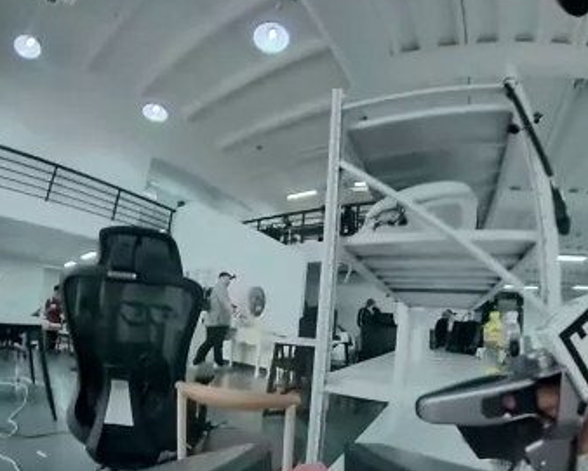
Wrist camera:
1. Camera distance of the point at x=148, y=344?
0.80 metres
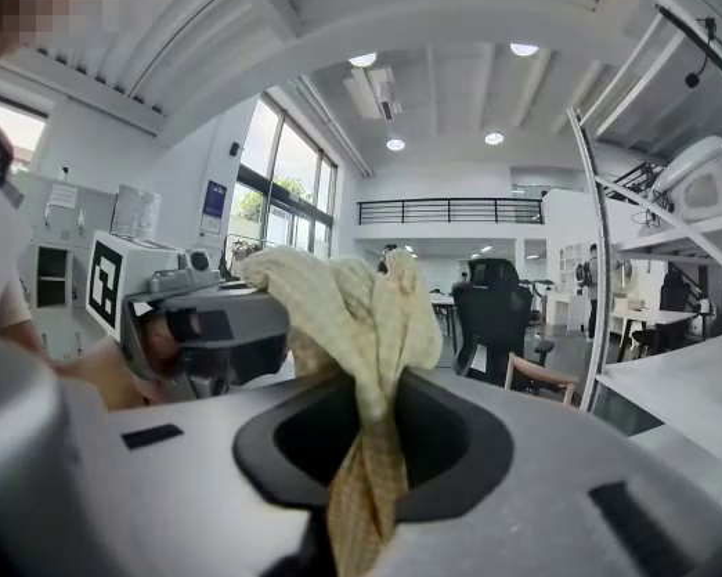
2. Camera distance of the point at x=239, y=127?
2.44 metres
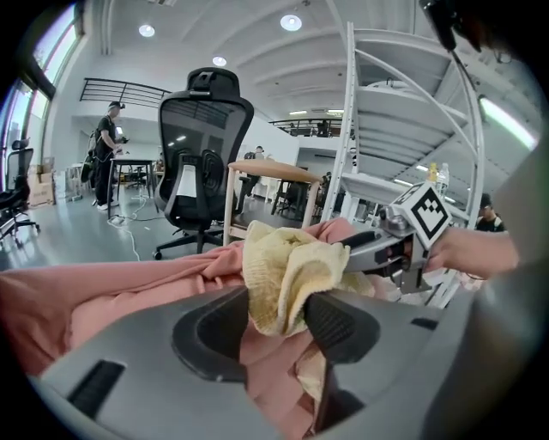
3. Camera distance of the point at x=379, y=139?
0.74 metres
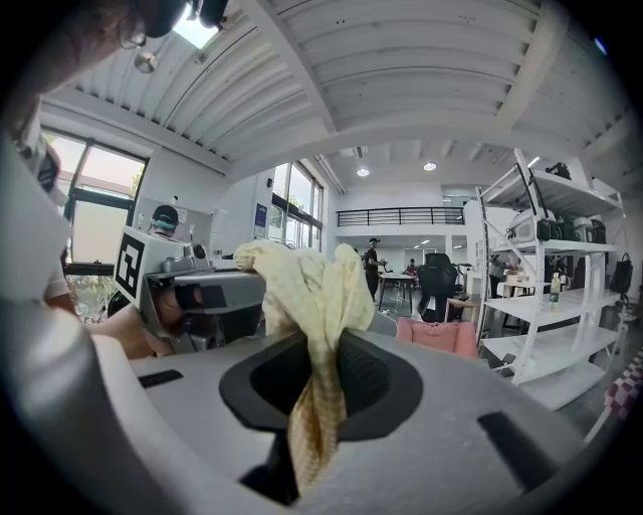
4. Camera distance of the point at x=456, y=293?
4.44 metres
